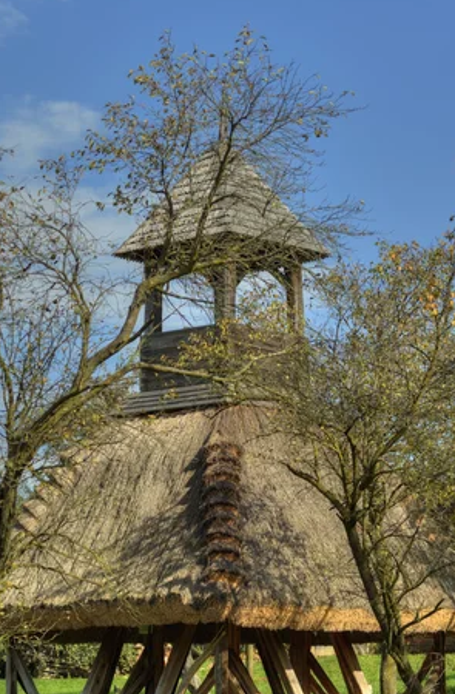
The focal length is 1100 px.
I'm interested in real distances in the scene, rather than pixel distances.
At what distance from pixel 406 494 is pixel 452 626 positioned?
7.36 metres

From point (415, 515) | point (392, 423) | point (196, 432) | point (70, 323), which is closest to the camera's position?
point (70, 323)

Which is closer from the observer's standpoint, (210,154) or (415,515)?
(210,154)

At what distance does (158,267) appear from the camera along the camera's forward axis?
13161 millimetres

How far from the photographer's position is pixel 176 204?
14.7 meters

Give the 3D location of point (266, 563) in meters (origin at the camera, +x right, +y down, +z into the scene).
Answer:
(0.69, 3.86, 19.48)

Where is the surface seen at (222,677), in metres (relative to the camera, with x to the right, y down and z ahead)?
(-0.08, 5.84, 19.22)

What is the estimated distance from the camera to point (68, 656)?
117 feet

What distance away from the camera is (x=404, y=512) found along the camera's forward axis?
2378 centimetres

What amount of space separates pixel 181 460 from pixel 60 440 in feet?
31.9

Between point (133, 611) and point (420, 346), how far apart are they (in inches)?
259

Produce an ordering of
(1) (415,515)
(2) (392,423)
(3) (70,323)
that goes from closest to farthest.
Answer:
(3) (70,323) < (2) (392,423) < (1) (415,515)

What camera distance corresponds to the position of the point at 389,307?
16.2 metres

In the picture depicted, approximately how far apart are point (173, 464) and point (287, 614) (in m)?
4.48

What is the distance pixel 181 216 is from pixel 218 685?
30.4 feet

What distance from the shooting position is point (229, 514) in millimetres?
19554

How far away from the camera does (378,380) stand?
52.0 ft

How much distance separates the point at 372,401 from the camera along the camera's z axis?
15.6 m

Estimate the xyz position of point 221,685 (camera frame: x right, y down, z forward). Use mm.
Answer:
(-108, 5946, 19109)

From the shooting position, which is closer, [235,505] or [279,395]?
[279,395]

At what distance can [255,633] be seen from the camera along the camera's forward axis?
22104mm

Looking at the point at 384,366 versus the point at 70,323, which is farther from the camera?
the point at 384,366

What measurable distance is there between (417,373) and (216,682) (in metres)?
7.10
